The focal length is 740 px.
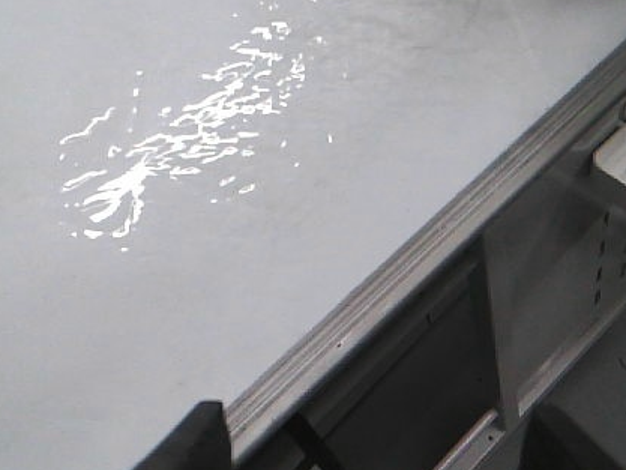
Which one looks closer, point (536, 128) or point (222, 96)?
point (222, 96)

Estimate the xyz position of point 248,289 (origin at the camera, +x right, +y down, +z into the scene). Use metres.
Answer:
(-0.025, 0.021, 0.293)

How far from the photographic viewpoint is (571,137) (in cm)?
33.8

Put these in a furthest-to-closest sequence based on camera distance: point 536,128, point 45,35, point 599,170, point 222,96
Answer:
point 599,170, point 536,128, point 222,96, point 45,35

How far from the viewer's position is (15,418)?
26.3 cm

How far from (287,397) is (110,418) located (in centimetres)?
6.6

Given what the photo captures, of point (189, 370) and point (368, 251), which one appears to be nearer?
point (189, 370)

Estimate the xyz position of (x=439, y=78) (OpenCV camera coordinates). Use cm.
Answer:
(5.4, -6.7, 31.6)

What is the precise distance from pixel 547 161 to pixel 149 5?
183 millimetres

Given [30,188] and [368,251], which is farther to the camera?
[368,251]

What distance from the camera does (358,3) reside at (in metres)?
0.302

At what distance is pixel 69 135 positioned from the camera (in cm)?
26.6

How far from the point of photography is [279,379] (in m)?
0.298

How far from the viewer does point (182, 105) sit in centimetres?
28.0

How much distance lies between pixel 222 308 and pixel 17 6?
12.6 centimetres

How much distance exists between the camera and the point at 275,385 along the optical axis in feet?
0.974

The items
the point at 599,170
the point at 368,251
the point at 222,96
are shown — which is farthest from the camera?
the point at 599,170

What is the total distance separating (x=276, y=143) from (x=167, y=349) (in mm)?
89

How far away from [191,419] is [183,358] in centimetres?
18.4

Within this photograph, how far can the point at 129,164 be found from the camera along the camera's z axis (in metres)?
0.274

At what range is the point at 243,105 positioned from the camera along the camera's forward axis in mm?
289

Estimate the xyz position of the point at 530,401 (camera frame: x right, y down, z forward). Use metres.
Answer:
(0.206, 0.158, 0.685)

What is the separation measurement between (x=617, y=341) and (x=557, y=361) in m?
0.497
